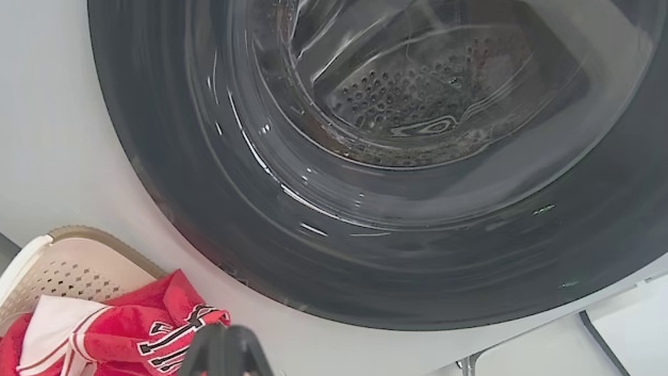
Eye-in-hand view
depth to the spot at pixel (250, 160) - 43.2 centimetres.
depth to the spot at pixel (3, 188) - 46.9 centimetres.
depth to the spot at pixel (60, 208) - 47.8 centimetres.
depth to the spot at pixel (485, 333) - 53.1 centimetres.
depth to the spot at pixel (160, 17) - 37.1 centimetres.
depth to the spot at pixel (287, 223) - 43.9 centimetres.
